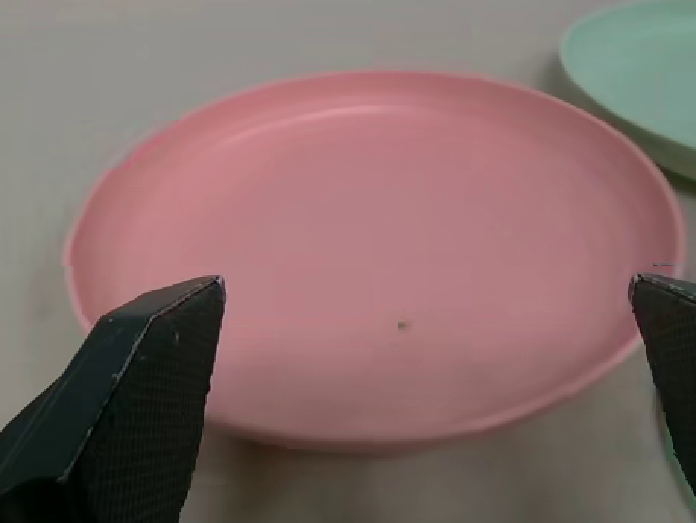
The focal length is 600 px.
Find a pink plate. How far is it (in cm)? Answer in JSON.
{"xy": [376, 242], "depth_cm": 20.8}
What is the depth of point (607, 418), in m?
0.155
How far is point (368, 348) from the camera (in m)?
0.172
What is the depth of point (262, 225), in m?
0.216
